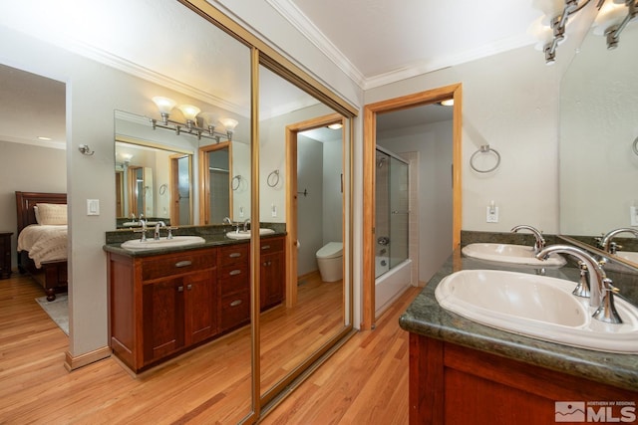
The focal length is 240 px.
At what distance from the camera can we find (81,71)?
5.02 feet

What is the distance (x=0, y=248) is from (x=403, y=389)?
3207 mm

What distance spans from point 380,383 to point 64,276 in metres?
2.97

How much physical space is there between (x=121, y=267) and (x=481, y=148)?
2.74 metres

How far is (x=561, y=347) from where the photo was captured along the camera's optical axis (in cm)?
51

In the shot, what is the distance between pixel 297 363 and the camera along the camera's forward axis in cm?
180

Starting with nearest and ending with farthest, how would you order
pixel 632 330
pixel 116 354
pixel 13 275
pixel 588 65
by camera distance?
pixel 632 330 → pixel 588 65 → pixel 116 354 → pixel 13 275

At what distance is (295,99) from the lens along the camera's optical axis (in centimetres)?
205

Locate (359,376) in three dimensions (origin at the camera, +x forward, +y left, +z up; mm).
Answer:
(1711, -286, -1167)

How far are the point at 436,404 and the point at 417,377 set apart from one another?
76 millimetres

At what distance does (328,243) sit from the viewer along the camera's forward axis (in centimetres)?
361

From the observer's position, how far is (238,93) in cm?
156

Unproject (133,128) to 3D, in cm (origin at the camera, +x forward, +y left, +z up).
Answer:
(176, 136, 61)

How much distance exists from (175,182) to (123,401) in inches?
56.8

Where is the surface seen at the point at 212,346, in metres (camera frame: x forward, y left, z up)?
(1.87, 0.82, -1.04)

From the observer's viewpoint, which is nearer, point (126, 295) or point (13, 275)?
point (126, 295)

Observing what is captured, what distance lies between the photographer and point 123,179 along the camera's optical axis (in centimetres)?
177

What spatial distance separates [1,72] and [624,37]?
266 cm

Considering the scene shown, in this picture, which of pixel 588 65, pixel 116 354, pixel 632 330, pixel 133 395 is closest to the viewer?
pixel 632 330

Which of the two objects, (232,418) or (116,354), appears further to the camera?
(116,354)

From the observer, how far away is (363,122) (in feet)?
7.84

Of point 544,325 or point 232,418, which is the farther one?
point 232,418

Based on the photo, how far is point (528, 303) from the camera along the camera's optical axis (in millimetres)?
943
